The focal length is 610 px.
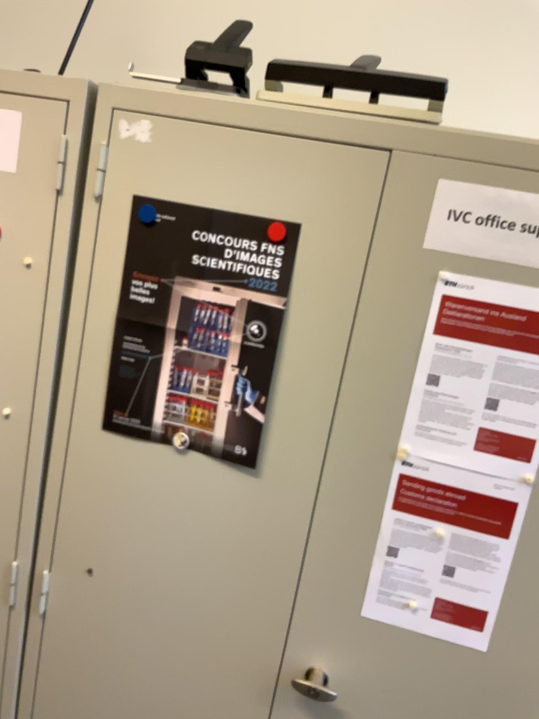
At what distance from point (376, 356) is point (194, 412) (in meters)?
0.33

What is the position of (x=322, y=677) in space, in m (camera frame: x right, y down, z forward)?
(0.10, 0.57, 1.07)

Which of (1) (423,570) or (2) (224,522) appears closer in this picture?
(1) (423,570)

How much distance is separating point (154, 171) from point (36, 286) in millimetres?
303

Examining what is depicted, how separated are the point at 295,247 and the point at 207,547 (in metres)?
0.55

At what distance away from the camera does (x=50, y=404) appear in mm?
1124

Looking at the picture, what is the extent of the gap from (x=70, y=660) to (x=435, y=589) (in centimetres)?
72

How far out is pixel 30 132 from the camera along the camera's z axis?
1.06 metres

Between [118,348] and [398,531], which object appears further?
[118,348]

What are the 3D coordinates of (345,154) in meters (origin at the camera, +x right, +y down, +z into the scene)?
(0.12, -0.31, 0.95)

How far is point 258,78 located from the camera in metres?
1.23

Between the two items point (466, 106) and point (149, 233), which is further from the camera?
point (466, 106)

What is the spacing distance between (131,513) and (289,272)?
0.53 meters

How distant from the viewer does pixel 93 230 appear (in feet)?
3.48

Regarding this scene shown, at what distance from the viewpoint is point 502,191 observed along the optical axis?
0.90 meters

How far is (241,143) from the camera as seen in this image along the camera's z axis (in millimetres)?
981

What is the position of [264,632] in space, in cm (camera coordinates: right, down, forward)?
(-1, 50, 108)

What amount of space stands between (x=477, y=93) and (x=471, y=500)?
93cm

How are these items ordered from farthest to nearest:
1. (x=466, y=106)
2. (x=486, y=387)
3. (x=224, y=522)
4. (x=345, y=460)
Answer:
1. (x=466, y=106)
2. (x=224, y=522)
3. (x=345, y=460)
4. (x=486, y=387)

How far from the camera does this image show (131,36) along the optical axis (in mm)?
1526

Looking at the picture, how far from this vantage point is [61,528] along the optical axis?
1149mm

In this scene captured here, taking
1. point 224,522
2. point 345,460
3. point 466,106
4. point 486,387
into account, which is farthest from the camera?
point 466,106

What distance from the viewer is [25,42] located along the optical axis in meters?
1.59
